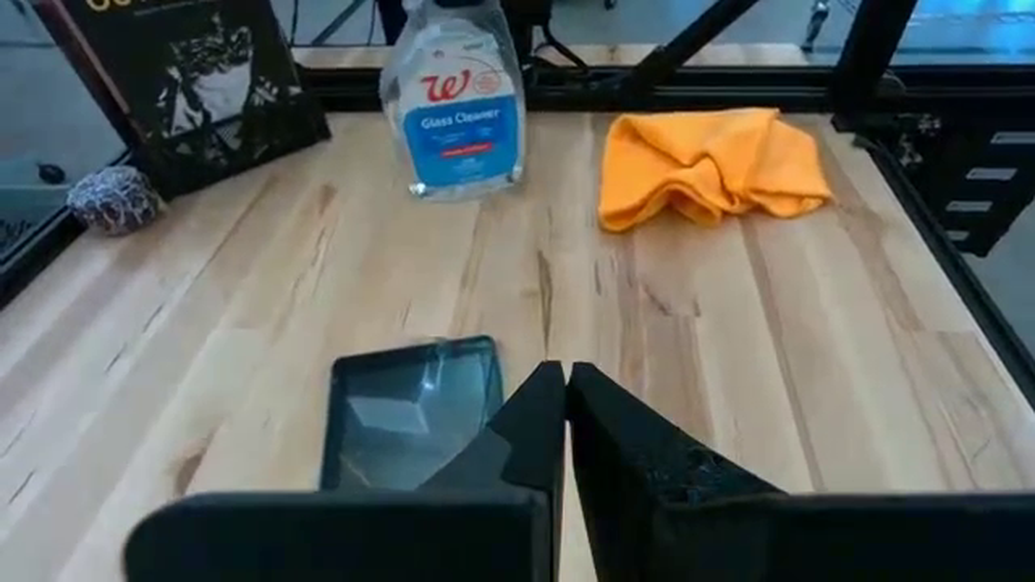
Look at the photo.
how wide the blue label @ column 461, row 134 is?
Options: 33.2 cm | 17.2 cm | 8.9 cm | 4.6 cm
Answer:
8.9 cm
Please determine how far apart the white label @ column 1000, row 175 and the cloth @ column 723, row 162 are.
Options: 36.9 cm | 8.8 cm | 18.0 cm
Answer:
36.9 cm
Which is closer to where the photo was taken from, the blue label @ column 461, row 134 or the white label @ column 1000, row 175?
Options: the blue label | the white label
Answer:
the blue label
